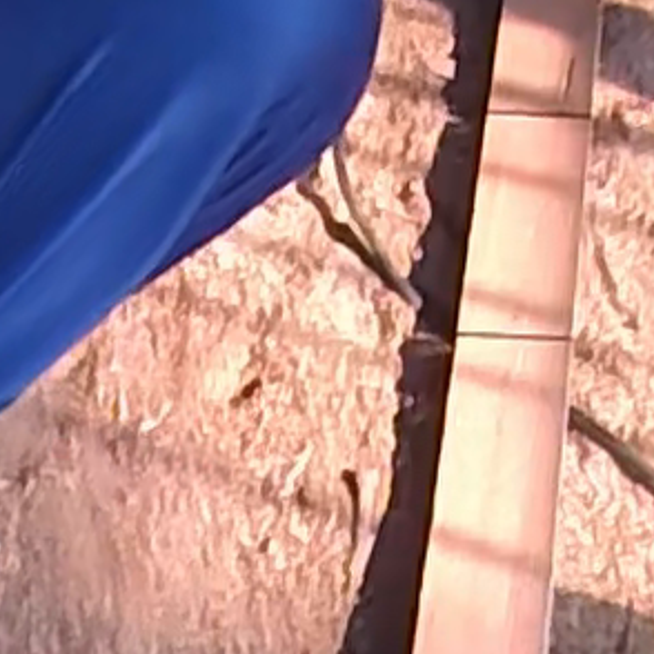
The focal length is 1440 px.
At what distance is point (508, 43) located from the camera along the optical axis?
743mm

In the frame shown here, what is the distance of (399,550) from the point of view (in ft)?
2.065

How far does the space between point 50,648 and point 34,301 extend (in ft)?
0.911

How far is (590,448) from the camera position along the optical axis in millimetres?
644

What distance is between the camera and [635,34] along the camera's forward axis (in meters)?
0.744

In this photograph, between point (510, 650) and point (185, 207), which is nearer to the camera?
point (185, 207)

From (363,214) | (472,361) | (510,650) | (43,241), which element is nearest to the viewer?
(43,241)

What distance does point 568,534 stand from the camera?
628 mm

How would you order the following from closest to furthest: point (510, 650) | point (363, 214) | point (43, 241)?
point (43, 241)
point (510, 650)
point (363, 214)

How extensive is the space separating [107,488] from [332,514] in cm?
10.0

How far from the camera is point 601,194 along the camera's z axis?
701 mm

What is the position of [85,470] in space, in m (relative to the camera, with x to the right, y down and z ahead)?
(-0.106, 0.063, 0.664)

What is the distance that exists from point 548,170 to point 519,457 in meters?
0.156

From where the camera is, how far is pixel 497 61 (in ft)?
2.408

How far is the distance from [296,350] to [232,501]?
76 mm

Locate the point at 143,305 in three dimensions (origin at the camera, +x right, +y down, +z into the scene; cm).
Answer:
(-8.6, -1.1, 70.3)

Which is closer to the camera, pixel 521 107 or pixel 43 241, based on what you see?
pixel 43 241

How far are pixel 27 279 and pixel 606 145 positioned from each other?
1.325 feet

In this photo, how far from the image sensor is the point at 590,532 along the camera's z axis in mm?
627

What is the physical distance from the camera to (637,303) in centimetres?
67.5

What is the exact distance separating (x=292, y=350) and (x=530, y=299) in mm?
113

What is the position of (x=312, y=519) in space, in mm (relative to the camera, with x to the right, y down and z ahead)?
(-5, 84, 644)

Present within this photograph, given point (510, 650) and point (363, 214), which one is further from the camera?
point (363, 214)
